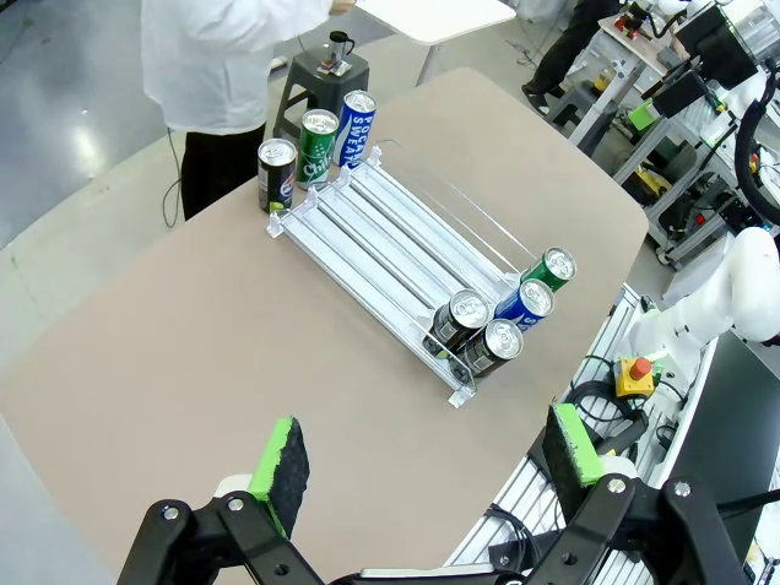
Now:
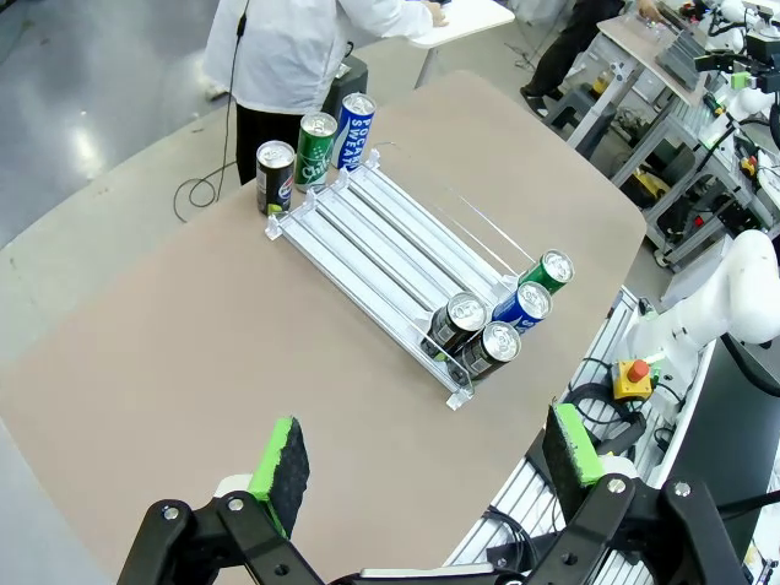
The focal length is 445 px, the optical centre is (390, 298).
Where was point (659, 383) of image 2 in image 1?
[661, 380]
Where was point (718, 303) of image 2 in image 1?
[720, 301]
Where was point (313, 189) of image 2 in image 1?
[314, 187]
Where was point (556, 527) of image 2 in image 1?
[558, 525]
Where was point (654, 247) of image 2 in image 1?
[656, 244]
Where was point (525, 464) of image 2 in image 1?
[527, 461]
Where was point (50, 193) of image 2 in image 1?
[52, 191]
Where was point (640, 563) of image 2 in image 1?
[641, 563]
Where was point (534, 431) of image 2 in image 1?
[535, 429]
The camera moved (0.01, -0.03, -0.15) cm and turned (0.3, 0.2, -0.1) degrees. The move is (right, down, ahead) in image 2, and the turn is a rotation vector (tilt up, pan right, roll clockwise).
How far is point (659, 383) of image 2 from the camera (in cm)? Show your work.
Match in image 1: (661, 380)
Lens distortion: too large to triangulate
Estimated depth ~ 85.7 cm
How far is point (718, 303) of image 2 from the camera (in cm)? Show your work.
Match in image 1: (720, 301)
Lens distortion: too large to triangulate
Estimated depth ~ 69.8 cm
